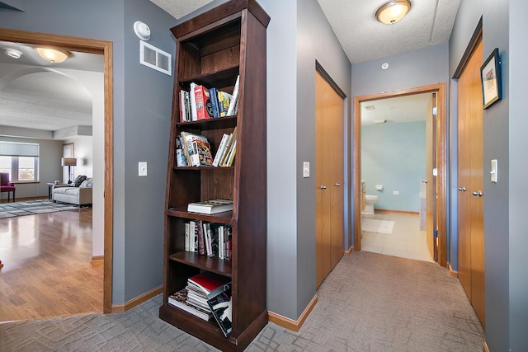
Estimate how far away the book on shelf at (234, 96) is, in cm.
157.4
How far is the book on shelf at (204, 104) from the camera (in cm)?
169.9
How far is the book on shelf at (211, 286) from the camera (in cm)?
162.3
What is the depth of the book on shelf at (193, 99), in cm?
172.8
